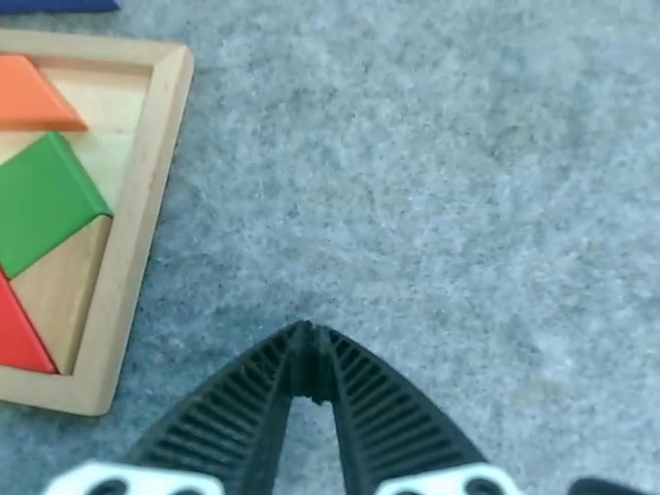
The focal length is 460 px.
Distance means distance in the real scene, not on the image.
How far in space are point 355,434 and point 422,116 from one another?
10.4 centimetres

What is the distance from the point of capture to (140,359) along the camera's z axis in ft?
0.47

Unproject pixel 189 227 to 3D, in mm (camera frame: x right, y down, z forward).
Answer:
(-50, -7, 151)

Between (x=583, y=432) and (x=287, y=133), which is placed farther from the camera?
(x=287, y=133)

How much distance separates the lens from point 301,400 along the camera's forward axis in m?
0.14

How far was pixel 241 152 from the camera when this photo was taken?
155mm

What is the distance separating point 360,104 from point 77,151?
0.10m

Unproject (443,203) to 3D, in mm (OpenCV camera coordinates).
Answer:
(32, -14, 147)

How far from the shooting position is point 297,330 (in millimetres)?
121

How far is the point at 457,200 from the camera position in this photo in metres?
0.15

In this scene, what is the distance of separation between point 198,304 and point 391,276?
6.1 cm

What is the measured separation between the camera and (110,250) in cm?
14.2

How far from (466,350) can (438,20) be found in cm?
11.0

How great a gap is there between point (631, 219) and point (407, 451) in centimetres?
10.4

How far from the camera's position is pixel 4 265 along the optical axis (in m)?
0.14

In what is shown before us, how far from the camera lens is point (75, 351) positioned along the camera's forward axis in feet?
0.45

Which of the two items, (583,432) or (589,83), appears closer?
(583,432)

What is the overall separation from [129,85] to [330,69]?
0.227 ft

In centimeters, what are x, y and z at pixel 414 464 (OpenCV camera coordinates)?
(1.3, 3.8, 8.2)

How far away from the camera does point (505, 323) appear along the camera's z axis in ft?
0.45
